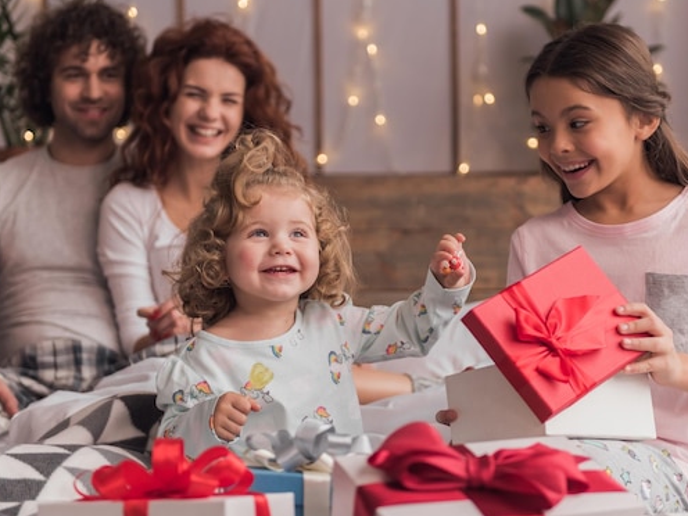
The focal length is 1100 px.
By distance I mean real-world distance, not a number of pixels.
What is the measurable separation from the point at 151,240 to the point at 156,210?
69 mm

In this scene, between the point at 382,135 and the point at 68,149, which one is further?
the point at 382,135

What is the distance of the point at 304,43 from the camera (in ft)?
11.0

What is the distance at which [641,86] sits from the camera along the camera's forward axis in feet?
5.33

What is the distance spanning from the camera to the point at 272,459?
1174 millimetres

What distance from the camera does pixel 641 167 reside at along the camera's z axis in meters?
1.69

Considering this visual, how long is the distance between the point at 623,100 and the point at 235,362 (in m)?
0.68

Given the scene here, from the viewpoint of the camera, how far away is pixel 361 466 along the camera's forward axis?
1051 mm

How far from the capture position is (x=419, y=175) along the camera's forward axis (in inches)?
121

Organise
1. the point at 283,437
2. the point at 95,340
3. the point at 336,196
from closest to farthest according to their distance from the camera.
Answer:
1. the point at 283,437
2. the point at 95,340
3. the point at 336,196

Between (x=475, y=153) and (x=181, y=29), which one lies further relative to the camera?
(x=475, y=153)

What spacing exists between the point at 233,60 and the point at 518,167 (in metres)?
1.21

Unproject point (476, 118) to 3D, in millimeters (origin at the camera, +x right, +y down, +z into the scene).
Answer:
(404, -426, 3337)

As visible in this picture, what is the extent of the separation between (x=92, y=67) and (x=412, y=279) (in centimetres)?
98

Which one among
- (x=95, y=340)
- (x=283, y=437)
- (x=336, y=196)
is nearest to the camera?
(x=283, y=437)

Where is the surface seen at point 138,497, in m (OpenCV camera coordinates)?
(-0.19, 0.22, 1.03)

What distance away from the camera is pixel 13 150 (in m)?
2.96

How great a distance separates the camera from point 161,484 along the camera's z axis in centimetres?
103

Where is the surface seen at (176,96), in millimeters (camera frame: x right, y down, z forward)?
(-365, -353, 2409)

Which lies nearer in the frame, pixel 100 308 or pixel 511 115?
pixel 100 308

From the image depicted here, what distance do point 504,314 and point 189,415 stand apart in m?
0.43

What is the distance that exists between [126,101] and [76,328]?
556 mm

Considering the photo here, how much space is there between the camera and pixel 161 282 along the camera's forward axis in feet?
7.71
